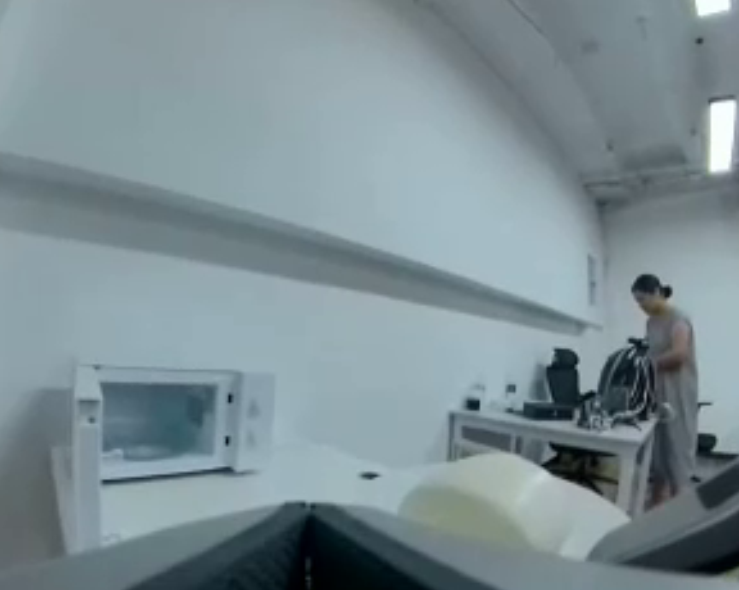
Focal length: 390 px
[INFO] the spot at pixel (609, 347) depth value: 4.887 m
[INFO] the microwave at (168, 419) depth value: 0.949 m
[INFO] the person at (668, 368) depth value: 2.138 m
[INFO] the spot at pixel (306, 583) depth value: 0.094 m
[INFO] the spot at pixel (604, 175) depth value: 4.231 m
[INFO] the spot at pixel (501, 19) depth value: 2.215 m
